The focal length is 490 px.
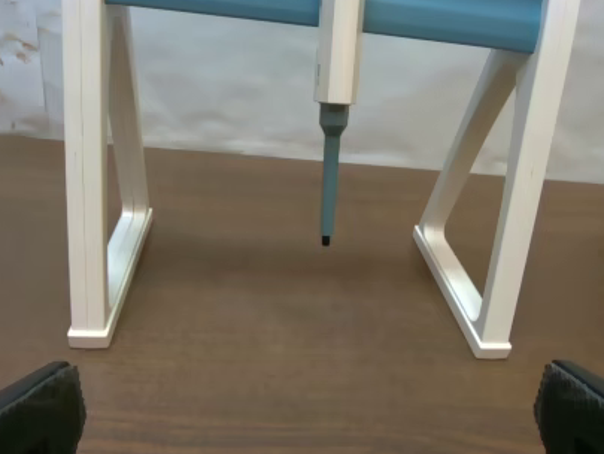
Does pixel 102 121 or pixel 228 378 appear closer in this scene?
pixel 102 121

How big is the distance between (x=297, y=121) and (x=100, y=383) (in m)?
0.404

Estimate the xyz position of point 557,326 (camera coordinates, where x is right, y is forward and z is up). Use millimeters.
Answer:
(213, 405, -83)

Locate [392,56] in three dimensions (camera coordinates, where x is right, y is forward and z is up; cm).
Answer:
(11.1, 58.9, 20.8)

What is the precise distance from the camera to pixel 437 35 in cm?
29.1

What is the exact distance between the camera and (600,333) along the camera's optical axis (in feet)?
1.326

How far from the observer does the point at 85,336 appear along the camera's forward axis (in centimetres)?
32.3

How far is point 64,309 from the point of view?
35.6 cm

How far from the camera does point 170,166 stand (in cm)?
57.4

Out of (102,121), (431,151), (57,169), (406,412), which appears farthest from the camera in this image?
(431,151)

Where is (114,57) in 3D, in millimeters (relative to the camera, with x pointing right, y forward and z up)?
(-128, 332, 116)

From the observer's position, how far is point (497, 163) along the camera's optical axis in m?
0.683

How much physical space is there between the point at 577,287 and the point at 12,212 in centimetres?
53.4

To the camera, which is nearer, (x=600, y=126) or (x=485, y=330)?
(x=485, y=330)

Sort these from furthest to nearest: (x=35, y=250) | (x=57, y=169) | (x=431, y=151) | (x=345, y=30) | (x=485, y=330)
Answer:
(x=431, y=151), (x=57, y=169), (x=35, y=250), (x=485, y=330), (x=345, y=30)

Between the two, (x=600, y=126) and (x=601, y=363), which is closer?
(x=601, y=363)

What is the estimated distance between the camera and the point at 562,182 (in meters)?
0.681

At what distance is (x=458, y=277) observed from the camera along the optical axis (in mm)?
420

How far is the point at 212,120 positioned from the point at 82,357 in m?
0.360

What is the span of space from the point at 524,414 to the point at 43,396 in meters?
0.320

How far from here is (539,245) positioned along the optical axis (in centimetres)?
51.9

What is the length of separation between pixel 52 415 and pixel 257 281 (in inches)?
12.71

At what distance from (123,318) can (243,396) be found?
111mm
